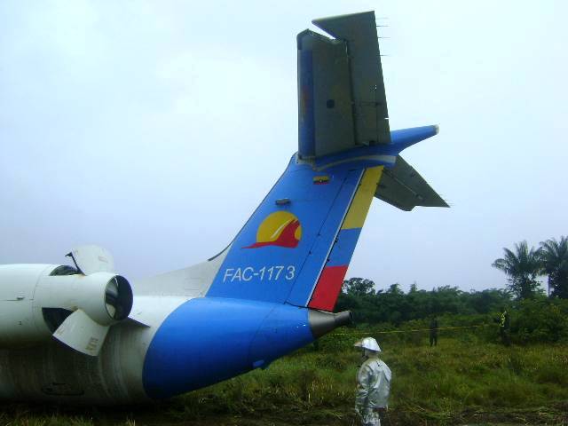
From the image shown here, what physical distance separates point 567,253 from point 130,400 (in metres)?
37.6

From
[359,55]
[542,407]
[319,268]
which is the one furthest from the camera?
[542,407]

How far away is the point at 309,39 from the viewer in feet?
15.9

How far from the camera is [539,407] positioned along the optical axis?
772cm

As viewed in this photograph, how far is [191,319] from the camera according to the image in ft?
20.6

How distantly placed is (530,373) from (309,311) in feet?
20.3

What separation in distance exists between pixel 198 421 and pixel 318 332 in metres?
2.09

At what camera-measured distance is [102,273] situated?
240 inches

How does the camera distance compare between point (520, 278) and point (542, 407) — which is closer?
point (542, 407)

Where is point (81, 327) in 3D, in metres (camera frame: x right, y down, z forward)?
(-2.17, 1.23, 5.82)

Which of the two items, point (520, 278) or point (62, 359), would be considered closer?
point (62, 359)

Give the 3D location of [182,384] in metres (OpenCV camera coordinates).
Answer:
(-1.17, 1.97, 6.25)

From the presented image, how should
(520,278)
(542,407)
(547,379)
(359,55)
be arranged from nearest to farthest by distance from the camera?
(359,55) < (542,407) < (547,379) < (520,278)

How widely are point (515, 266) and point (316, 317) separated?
35679 millimetres

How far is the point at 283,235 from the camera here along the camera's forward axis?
21.9 ft

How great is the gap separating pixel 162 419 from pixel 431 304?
25.0m

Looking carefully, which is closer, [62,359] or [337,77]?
[337,77]

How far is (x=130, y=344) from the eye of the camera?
20.9 feet

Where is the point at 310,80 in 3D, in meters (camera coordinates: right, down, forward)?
(0.25, -1.29, 5.27)

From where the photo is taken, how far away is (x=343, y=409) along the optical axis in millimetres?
7434

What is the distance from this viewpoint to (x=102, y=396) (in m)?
6.54

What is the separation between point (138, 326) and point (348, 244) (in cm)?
264

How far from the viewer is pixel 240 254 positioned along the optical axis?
692 centimetres
